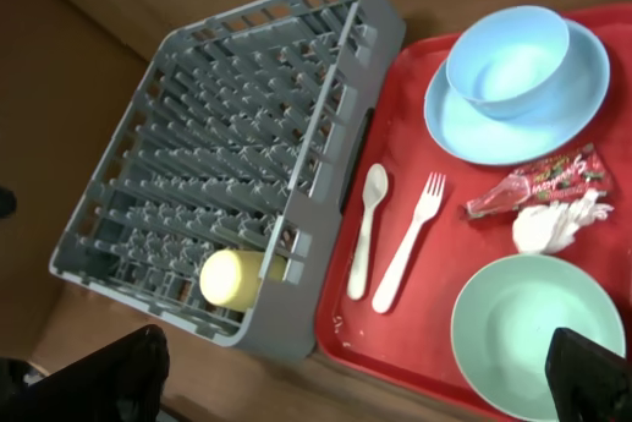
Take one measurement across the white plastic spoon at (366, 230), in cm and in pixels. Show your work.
True size ≈ 15.7 cm
Opposite edges: (353, 299), (380, 166)
Size in pixels = √((380 - 353)² + (299 - 166)²) = 136 px
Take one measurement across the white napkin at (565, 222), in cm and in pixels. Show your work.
True size ≈ 8.3 cm
Opposite edges: (514, 237), (611, 210)
Size in pixels = √((611 - 514)² + (237 - 210)²) = 101 px
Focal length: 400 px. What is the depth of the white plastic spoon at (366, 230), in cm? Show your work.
Depth = focal length × true size / size in pixels = 400 × 15.7 / 136 = 46.2 cm
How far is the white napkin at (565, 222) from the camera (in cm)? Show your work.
Depth = focal length × true size / size in pixels = 400 × 8.3 / 101 = 32.9 cm
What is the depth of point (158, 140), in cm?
72.6
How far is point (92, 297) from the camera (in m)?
0.717
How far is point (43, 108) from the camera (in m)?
0.785
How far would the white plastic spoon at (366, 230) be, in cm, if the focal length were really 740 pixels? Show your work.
Depth = focal length × true size / size in pixels = 740 × 15.7 / 136 = 85.4 cm
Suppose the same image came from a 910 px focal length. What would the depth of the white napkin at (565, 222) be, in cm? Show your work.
Depth = focal length × true size / size in pixels = 910 × 8.3 / 101 = 74.8 cm
